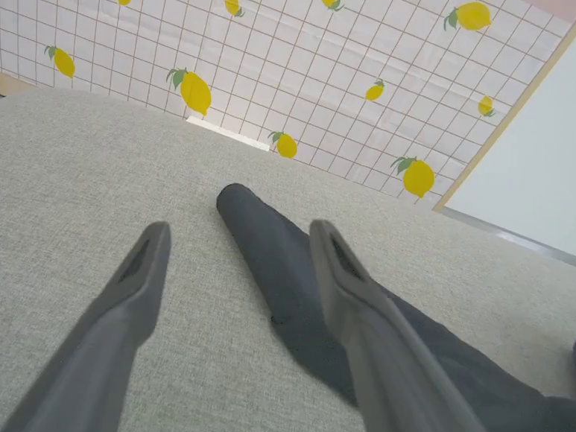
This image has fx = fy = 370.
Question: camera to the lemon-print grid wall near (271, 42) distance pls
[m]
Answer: Maybe 0.793 m.

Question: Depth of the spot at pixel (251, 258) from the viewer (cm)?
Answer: Somewhere near 24.7 cm.

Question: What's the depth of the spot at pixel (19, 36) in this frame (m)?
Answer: Roughly 0.779 m.

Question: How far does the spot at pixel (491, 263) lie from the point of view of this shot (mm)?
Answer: The depth is 391 mm.

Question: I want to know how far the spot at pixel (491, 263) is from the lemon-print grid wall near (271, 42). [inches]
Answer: The distance is about 24.8 in.

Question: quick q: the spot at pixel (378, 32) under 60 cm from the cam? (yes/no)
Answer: No.

